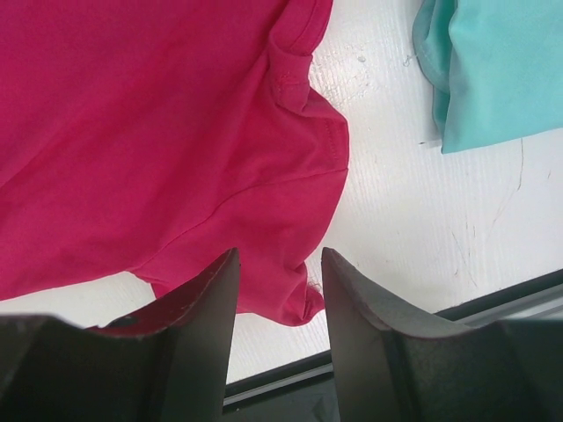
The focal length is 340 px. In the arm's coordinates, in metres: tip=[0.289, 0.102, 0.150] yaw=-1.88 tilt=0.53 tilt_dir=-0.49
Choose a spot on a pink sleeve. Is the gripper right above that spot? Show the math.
Pink sleeve: at (300, 175)
Where the gripper would land: (263, 180)
Offset right in the image ~ 0.028 m
Offset up in the image ~ 0.005 m
Image right, in the arm's axes = (cos(yaw), sin(yaw)) = (cos(-1.88), sin(-1.88)) = (-0.304, -0.953)
Image up, in the arm's axes = (-sin(yaw), cos(yaw)) = (0.953, -0.304)
Move = offset right * image right + offset up * image up = 0.028 * (-0.304, -0.953) + 0.005 * (0.953, -0.304) = (-0.004, -0.028) m
New position = tip + move = (0.289, 0.102) + (-0.004, -0.028) = (0.285, 0.074) m
Distance to move = sqrt((-0.004)**2 + (-0.028)**2) = 0.028 m
Lined up (within 0.02 m)? 0.028 >= 0.02, so no
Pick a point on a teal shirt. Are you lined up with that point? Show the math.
Teal shirt: at (501, 70)
Where the gripper would land: (263, 180)
Offset right in the image ~ 0.160 m
Offset up in the image ~ 0.081 m
Image right, in the arm's axes = (cos(yaw), sin(yaw)) = (cos(-1.88), sin(-1.88)) = (-0.304, -0.953)
Image up, in the arm's axes = (-sin(yaw), cos(yaw)) = (0.953, -0.304)
Move = offset right * image right + offset up * image up = 0.160 * (-0.304, -0.953) + 0.081 * (0.953, -0.304) = (0.029, -0.177) m
New position = tip + move = (0.289, 0.102) + (0.029, -0.177) = (0.318, -0.075) m
Distance to move = sqrt(0.029**2 + (-0.177)**2) = 0.179 m
Lined up (within 0.02 m)? 0.179 >= 0.02, so no
